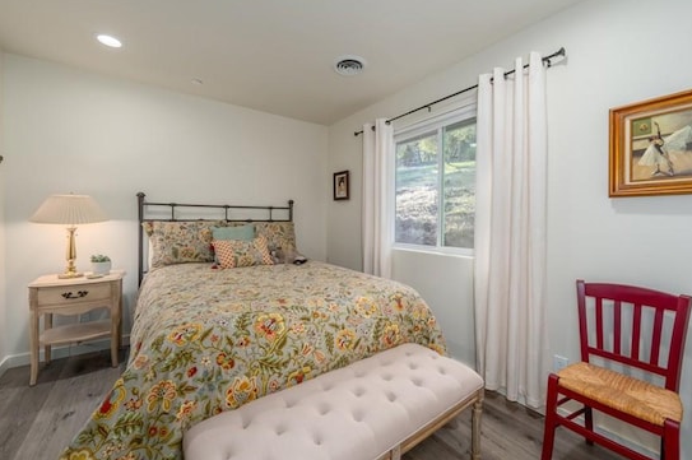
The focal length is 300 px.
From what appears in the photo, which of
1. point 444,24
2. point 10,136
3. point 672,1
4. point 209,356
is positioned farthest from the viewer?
point 10,136

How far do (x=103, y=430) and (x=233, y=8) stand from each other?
2233 millimetres

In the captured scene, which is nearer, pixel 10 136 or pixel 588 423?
pixel 588 423

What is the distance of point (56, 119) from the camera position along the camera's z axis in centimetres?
258

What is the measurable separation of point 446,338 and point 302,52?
2.67 metres

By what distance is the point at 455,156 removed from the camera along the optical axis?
2682mm

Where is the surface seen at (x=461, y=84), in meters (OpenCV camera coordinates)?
(0.96, -1.21, 2.49)

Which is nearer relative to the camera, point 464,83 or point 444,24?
point 444,24

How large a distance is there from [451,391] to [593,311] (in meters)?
1.09

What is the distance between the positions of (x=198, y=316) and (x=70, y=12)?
2145 millimetres

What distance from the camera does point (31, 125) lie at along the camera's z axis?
8.15 feet

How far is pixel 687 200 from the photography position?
1487 mm

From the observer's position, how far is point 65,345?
2.64m

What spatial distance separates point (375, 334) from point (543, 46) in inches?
85.0

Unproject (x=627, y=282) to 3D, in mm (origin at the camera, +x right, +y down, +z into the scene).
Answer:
(1550, 284, 1686)

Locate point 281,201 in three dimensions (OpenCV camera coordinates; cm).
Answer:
(-83, -36, 385)

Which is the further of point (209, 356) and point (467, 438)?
point (467, 438)

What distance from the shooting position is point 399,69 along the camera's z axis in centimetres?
263

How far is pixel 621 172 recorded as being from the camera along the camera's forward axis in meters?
1.68

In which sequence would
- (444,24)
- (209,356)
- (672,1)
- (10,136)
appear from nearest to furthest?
1. (209,356)
2. (672,1)
3. (444,24)
4. (10,136)

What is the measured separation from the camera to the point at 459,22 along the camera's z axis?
2.00m

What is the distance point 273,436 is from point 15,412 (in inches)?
80.6

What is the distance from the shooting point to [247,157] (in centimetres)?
357
